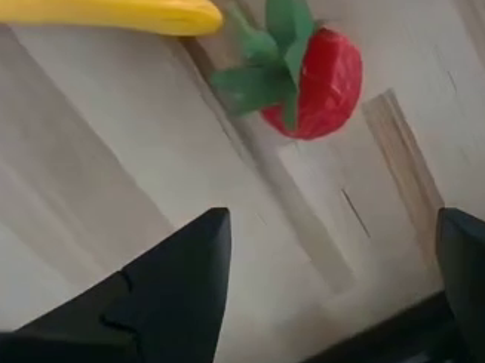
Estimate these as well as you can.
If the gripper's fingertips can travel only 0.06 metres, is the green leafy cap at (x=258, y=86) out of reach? No
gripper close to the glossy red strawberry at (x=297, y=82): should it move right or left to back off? Right
